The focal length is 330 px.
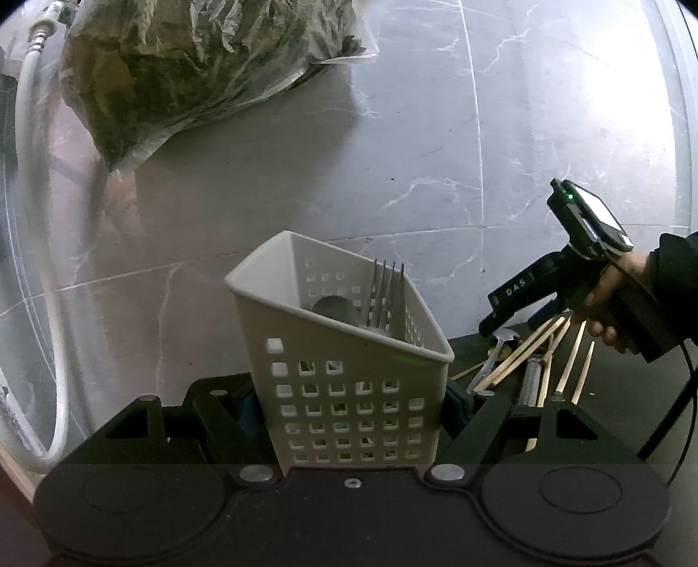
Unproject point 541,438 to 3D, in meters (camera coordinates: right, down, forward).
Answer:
(0.048, 0.036, 0.070)

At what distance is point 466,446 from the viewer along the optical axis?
73 mm

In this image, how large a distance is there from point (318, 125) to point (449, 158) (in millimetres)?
156

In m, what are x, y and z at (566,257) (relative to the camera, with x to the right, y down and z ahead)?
(0.196, -0.041, 0.258)

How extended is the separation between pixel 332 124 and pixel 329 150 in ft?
0.098

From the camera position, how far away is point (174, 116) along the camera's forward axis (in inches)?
7.13

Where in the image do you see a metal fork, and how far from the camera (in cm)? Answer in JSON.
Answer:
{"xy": [384, 296], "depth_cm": 21.2}

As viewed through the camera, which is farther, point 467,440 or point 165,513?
point 467,440

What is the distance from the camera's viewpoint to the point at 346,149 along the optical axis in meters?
0.324

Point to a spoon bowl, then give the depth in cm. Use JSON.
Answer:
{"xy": [334, 308], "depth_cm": 21.3}

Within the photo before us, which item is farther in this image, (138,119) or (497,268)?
(497,268)

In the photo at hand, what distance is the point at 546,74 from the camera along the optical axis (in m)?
0.332

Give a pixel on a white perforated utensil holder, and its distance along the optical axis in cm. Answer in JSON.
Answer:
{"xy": [344, 375], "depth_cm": 11.2}

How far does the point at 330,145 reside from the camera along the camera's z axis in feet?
1.049

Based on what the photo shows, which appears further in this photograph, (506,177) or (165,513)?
(506,177)

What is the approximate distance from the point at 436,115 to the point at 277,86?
0.193 m

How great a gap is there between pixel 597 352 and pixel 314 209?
400 mm

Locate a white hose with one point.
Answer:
(39, 217)

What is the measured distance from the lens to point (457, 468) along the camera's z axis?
0.199 feet

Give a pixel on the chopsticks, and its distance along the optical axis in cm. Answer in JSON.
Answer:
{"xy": [523, 353], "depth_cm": 36.0}

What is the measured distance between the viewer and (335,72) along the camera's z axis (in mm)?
290

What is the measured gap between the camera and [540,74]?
330 millimetres

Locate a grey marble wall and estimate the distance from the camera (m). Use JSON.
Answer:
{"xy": [436, 152], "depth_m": 0.343}
